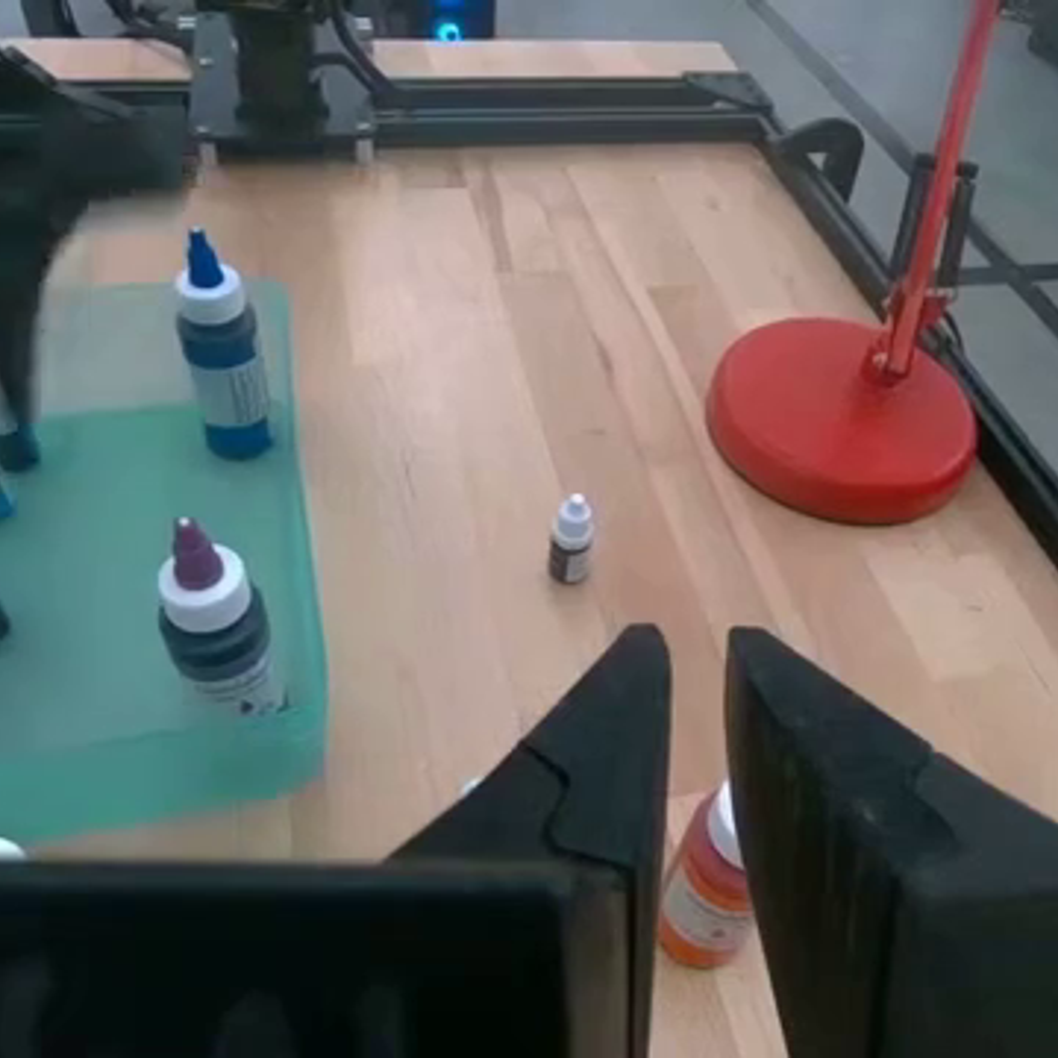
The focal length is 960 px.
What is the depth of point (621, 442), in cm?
51.6
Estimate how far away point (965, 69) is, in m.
0.486
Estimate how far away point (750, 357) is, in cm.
53.5
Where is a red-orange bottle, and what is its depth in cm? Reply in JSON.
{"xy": [706, 921], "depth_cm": 31.3}
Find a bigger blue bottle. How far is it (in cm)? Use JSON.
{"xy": [216, 324], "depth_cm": 41.7}
